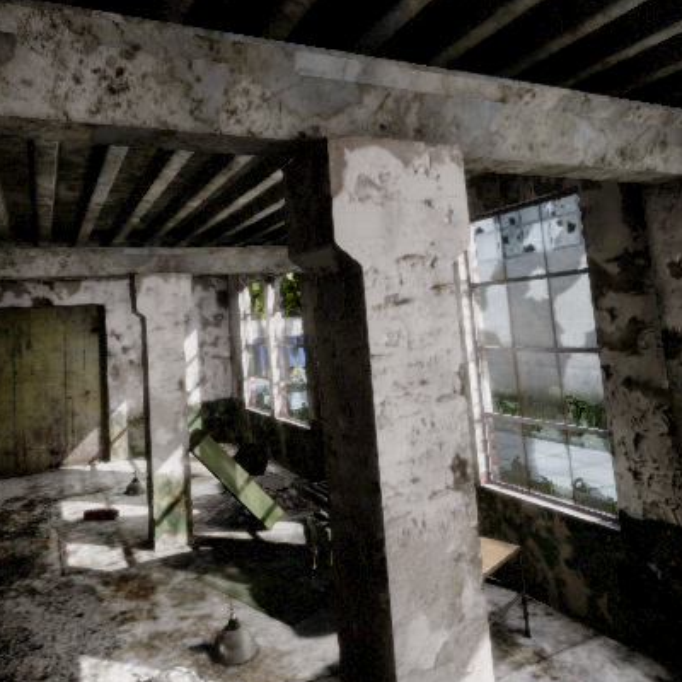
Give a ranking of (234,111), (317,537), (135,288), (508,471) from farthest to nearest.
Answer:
(508,471), (135,288), (317,537), (234,111)

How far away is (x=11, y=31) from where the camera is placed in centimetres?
185

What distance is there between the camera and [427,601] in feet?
9.09

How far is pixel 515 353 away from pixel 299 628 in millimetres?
15173

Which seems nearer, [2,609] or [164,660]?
[164,660]

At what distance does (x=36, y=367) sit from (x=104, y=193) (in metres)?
9.27

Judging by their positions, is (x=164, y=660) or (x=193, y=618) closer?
(x=164, y=660)

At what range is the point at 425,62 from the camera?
120 inches

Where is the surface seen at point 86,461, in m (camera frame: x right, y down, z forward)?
(-6.30, 2.88, 13.39)

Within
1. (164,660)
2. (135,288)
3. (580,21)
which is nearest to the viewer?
(580,21)

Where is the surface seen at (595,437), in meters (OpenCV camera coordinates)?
(5.98, 2.15, 14.08)

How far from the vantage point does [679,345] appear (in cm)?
449

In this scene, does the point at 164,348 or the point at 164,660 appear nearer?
the point at 164,660

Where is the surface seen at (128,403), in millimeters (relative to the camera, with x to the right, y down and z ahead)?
(-5363, 1496, 13585)

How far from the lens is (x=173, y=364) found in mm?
8021

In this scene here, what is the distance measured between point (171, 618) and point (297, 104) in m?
5.73

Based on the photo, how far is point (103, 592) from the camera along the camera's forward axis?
6802mm

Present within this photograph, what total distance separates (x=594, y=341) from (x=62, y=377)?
14.7m

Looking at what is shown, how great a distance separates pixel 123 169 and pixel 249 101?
3.19 meters

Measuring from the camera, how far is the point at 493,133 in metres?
3.16

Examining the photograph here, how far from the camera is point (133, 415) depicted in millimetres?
13655

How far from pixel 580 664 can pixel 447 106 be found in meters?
4.86

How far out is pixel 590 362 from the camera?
672 inches
